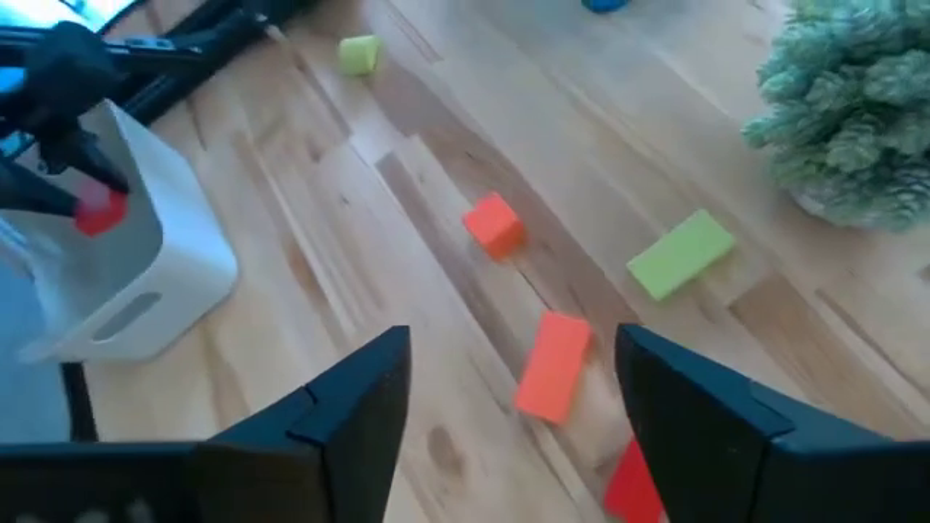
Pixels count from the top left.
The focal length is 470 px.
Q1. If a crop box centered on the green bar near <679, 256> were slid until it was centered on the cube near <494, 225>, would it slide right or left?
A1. Left

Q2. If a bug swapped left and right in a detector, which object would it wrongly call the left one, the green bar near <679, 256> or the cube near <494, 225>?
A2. The green bar

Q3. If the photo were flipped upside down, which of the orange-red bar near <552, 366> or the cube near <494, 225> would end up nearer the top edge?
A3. The orange-red bar

